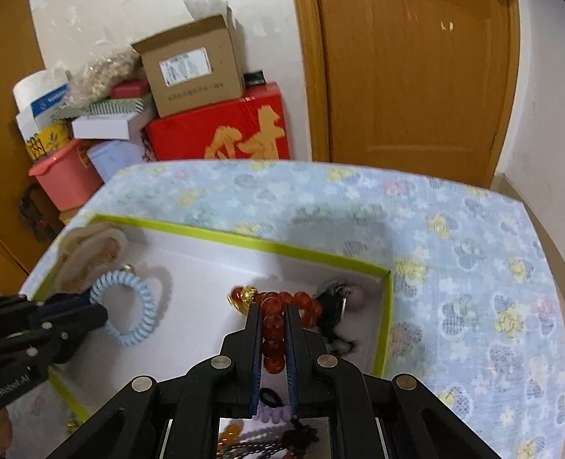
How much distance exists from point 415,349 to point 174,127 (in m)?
0.731

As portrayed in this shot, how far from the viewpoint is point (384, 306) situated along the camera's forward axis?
0.126m

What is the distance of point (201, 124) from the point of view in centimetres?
64.4

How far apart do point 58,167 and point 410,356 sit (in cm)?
89.0

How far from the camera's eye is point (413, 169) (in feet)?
3.054

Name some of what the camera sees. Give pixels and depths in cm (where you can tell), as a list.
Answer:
- light blue coil hair tie (134,302)
- small black clip (335,306): 14.2 cm
- green-rimmed white tray (238,239): 16.8 cm

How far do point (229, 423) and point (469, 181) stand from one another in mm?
1311

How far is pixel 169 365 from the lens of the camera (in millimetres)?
136

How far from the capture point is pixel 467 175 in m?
0.948

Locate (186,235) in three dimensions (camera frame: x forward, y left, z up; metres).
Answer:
(0.185, 0.073, -0.004)

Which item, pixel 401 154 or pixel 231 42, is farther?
pixel 401 154

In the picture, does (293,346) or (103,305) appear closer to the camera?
(293,346)

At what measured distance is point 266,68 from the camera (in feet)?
2.274

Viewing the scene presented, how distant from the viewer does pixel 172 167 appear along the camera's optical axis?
12.76 inches

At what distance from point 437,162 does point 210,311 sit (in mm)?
1075

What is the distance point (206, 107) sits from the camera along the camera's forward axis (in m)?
0.615

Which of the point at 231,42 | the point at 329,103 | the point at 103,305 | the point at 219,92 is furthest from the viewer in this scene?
the point at 329,103

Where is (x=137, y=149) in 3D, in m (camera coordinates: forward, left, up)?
(0.619, 0.409, 0.235)
